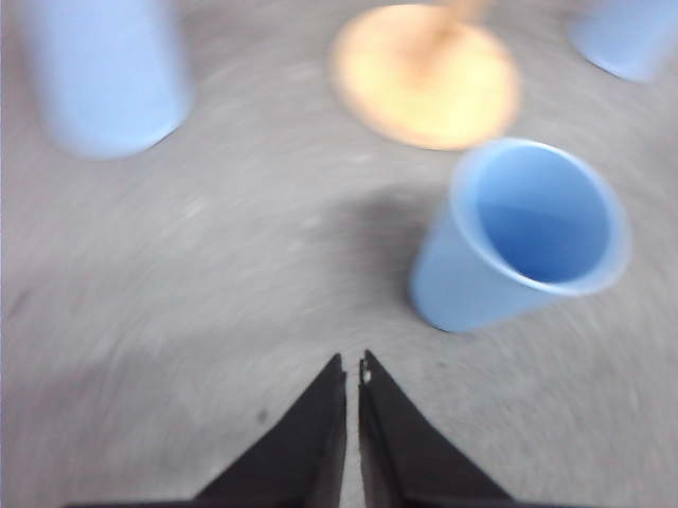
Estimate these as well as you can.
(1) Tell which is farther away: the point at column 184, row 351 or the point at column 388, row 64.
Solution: the point at column 388, row 64
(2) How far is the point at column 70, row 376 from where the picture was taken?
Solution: Approximately 25.4cm.
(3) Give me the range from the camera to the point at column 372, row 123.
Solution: Around 37.5cm.
